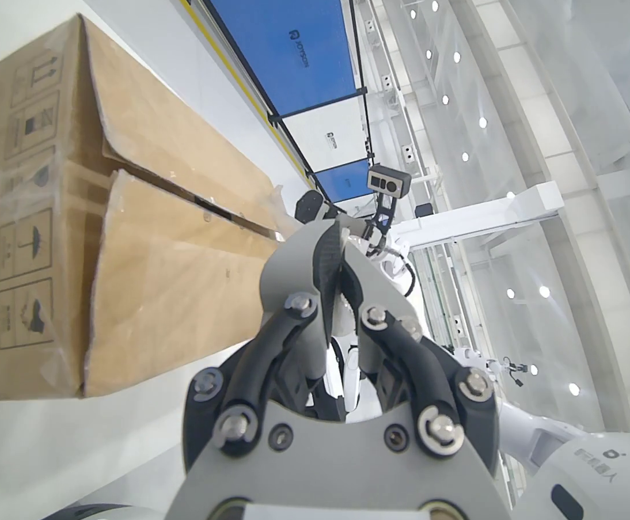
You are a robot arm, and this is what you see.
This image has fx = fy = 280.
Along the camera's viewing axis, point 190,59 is 1.76 m out.
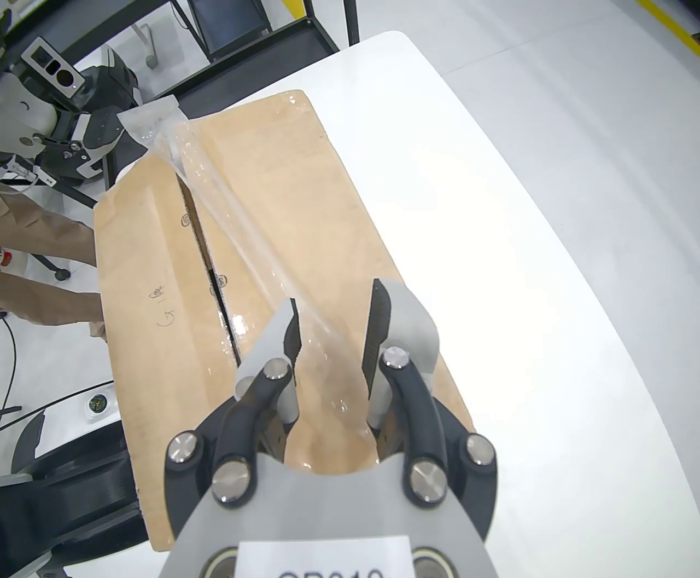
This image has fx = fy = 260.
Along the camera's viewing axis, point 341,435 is 0.17 m out.
